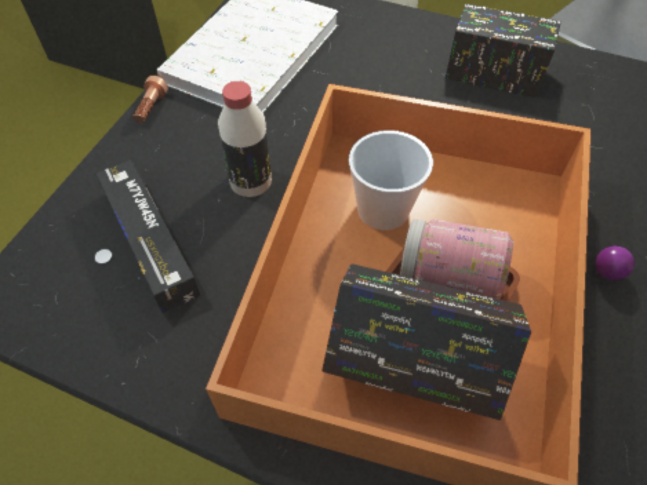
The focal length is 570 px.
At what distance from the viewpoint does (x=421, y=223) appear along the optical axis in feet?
1.898

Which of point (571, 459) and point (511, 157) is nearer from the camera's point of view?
point (571, 459)

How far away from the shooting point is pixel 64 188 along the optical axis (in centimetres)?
70.1

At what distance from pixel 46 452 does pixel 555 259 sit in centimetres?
122.5

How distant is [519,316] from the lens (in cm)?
49.2

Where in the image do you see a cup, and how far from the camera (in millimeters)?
[388, 170], 670 millimeters

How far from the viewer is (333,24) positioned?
0.878 metres

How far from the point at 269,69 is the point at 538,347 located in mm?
499

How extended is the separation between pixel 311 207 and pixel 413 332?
0.246 m

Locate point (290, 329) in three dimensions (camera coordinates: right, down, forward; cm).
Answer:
(-3.4, 9.0, 58.5)

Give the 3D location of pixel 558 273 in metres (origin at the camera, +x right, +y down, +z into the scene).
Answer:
(0.247, 0.033, 0.611)

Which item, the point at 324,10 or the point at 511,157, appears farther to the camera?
the point at 324,10

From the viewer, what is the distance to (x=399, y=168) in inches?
26.14

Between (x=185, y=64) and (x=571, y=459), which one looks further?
(x=185, y=64)

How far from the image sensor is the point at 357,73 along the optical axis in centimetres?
82.5

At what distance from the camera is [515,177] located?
2.320 feet

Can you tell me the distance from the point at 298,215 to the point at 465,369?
268 millimetres

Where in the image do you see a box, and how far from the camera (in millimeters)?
[148,236], 611 millimeters

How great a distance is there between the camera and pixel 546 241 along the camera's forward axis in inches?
25.62
